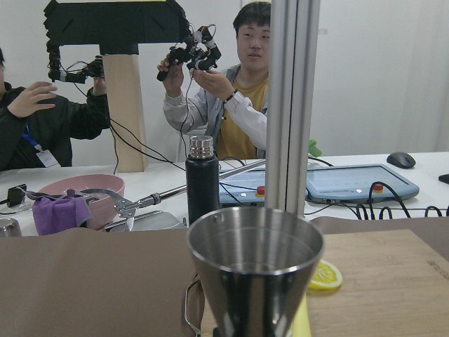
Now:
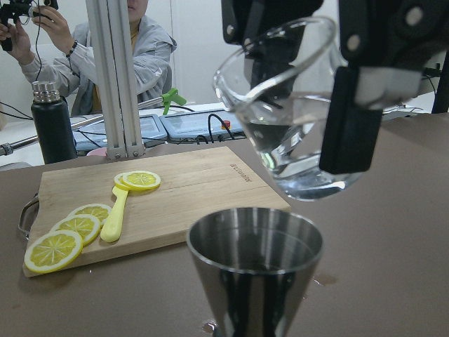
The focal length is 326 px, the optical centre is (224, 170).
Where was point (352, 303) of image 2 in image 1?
out of view
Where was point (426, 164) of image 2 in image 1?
out of view
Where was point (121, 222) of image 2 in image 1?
out of view
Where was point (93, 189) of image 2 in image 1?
hidden
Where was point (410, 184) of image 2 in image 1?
out of view
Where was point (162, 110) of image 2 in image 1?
hidden
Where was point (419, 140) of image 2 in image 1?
out of view
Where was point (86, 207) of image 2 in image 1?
hidden
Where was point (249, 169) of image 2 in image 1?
out of view
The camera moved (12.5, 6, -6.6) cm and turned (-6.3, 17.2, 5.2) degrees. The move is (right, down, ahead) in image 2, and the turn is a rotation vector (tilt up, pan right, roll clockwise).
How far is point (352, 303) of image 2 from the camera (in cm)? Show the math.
Match in image 1: out of view, so can't triangulate
Depth by eye ≈ 32.3 cm
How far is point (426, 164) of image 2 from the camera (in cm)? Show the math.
Match in image 1: out of view, so can't triangulate
Depth by eye ≈ 61.8 cm
